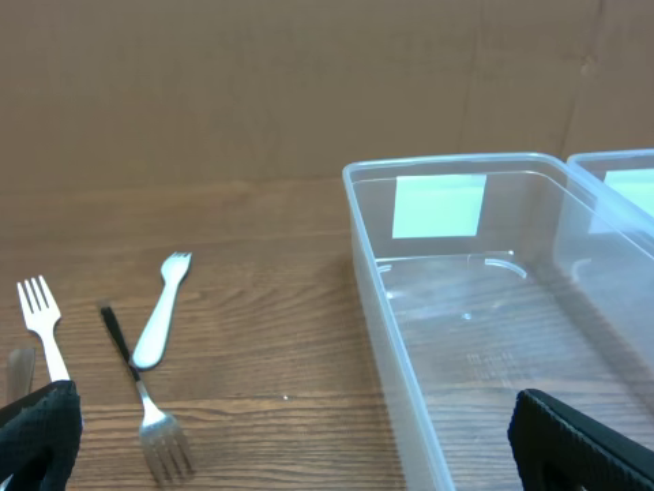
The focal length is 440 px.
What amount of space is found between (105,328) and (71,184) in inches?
12.69

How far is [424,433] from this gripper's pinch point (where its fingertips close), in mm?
101

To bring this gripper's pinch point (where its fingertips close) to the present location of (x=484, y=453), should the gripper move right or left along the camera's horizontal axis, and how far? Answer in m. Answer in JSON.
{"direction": "right", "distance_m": 0.100}

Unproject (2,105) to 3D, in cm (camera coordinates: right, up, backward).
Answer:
(-40.5, 17.4, -52.3)

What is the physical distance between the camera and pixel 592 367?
1.065 feet

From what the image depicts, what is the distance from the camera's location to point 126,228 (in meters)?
0.50

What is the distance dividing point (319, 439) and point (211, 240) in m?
0.27

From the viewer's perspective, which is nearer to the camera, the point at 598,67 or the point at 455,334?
the point at 455,334

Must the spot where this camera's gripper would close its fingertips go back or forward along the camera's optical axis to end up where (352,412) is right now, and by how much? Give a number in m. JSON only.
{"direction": "forward", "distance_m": 0.196}

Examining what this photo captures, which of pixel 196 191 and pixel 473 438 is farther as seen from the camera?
pixel 196 191

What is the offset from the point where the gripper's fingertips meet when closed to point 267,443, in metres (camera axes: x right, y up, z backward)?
(-0.030, -0.088, -0.175)

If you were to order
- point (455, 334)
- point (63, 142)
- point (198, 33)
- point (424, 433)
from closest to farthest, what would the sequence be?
point (424, 433), point (455, 334), point (198, 33), point (63, 142)

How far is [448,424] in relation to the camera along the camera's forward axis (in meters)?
0.28

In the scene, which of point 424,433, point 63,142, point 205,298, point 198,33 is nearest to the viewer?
point 424,433

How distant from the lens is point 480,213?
0.42 m

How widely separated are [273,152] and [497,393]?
1.338ft

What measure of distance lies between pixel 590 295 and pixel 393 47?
351mm

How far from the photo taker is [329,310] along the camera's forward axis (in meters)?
0.38

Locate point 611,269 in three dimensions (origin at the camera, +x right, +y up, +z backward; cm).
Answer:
(20.7, -1.7, -33.4)

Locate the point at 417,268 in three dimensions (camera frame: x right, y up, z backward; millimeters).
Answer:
(85, -21, -427)

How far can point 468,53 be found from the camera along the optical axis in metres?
0.55

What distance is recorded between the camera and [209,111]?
1.811 ft

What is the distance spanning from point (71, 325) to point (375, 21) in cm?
45.4

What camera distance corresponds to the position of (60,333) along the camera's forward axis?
35.0 centimetres

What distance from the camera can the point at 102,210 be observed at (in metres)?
0.54

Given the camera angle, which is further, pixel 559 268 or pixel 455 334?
pixel 559 268

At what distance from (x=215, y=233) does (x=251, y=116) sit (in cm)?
17.2
